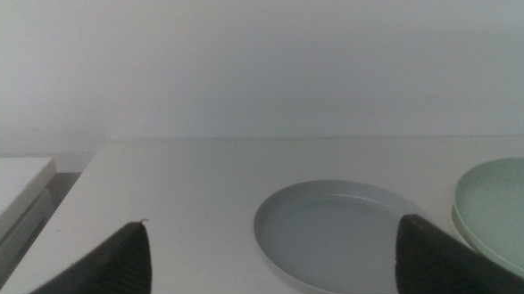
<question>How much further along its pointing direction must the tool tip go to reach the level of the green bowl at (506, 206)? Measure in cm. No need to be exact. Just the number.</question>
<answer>30</answer>
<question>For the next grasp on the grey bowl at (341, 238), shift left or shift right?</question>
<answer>right</answer>
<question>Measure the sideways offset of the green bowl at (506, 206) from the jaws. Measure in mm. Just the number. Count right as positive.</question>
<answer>276</answer>
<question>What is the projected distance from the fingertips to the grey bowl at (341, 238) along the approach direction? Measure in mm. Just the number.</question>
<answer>241</answer>
